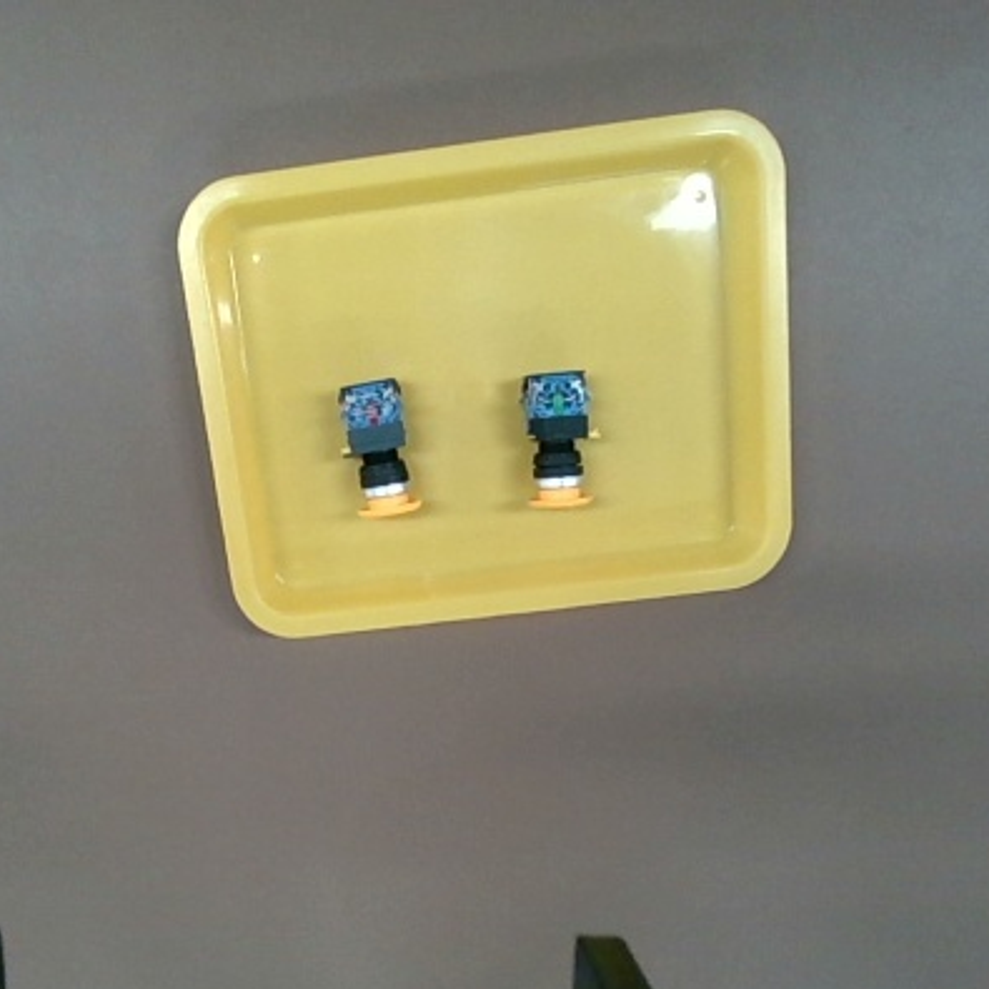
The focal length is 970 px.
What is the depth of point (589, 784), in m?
0.63
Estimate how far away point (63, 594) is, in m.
0.61
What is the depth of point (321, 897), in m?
0.66
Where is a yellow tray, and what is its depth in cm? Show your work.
Position in the image: (614, 251)
Edges: (205, 414), (784, 341)
Apparent size = √((784 - 205)² + (414 - 341)²) = 584 px
Physical size ≈ 32.9 cm
Depth = focal length × physical size / apparent size = 970 × 32.9 / 584 = 54.6 cm
